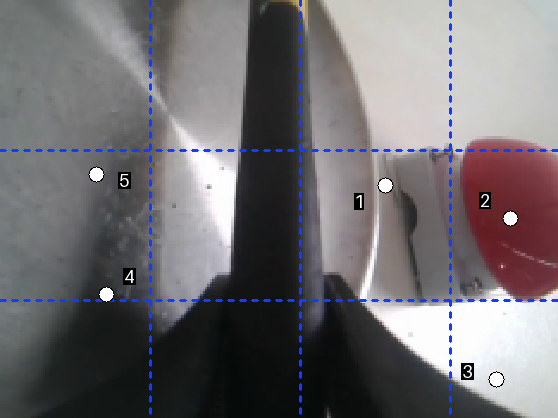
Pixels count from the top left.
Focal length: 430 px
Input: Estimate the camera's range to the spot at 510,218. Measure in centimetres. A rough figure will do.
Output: 21 centimetres or so.
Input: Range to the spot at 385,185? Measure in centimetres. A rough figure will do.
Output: Roughly 23 centimetres from the viewpoint.
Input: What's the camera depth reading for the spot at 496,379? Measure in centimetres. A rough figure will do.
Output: The spot at 496,379 sits about 27 centimetres away.
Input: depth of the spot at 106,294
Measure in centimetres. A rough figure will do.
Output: Depth: 12 centimetres.
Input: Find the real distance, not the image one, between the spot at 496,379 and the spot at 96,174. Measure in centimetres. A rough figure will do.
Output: It comes to 27 centimetres.
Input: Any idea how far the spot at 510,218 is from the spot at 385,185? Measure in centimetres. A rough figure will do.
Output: 6 centimetres
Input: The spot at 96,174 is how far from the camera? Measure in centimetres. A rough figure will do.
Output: 13 centimetres from the camera.
